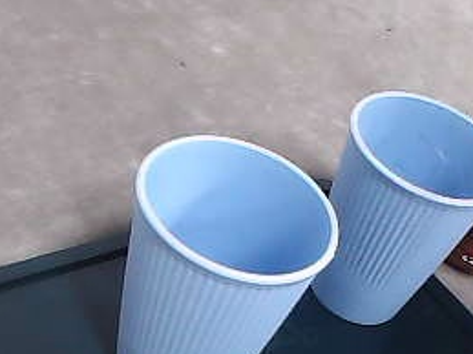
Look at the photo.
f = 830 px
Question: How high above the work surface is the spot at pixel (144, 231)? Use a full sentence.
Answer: Measured up from the work surface, the spot at pixel (144, 231) is at 10.4 cm.

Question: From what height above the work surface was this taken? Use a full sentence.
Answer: The lens's height over the work surface is 32.2 cm.

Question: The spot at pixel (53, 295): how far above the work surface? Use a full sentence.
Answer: The spot at pixel (53, 295) is 0.0 cm above the work surface.

